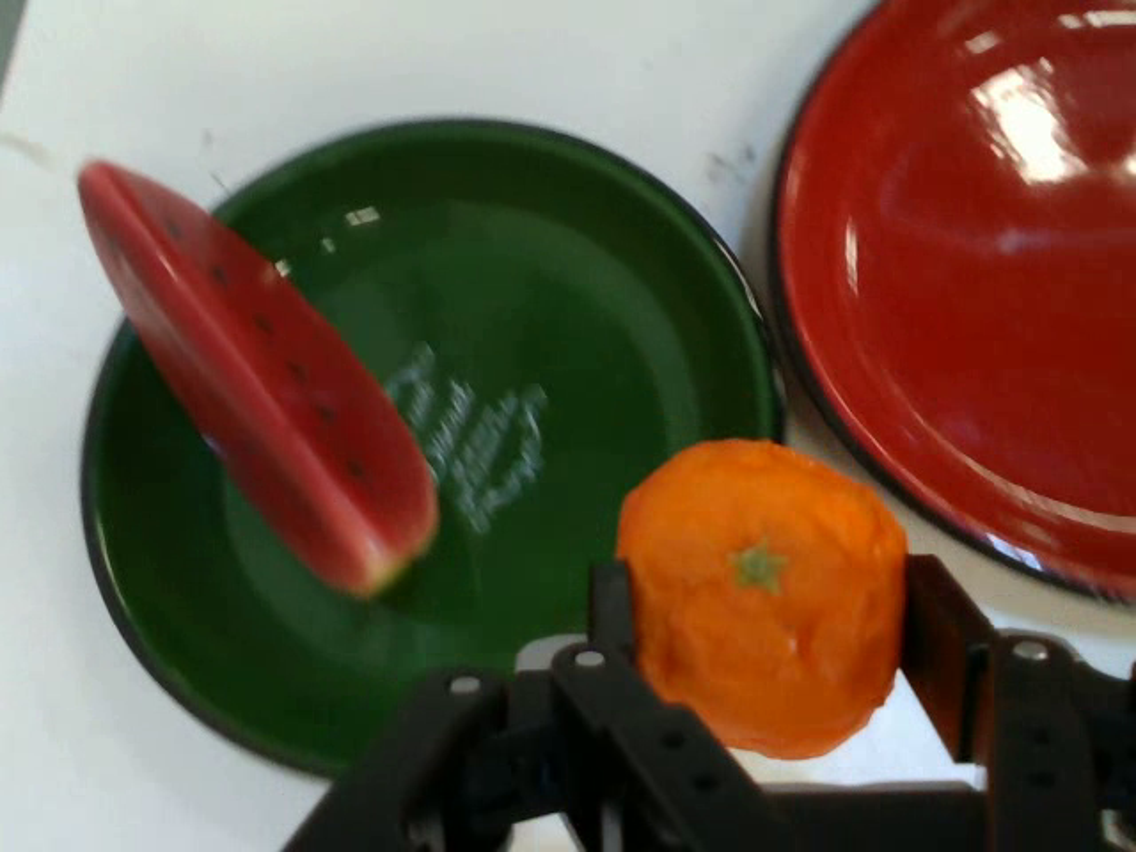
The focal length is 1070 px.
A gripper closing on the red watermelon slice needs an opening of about 5.3 cm.
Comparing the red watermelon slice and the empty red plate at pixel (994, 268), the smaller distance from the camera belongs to the red watermelon slice.
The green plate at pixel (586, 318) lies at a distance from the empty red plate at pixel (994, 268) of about 13.5 cm.
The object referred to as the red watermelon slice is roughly 14.6 cm long.
